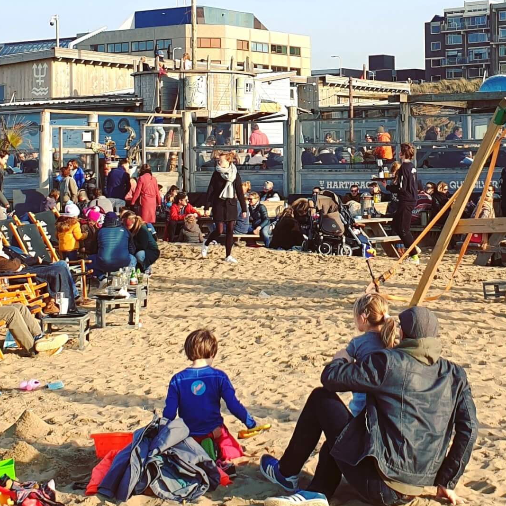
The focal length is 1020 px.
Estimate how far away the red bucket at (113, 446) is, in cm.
566.0
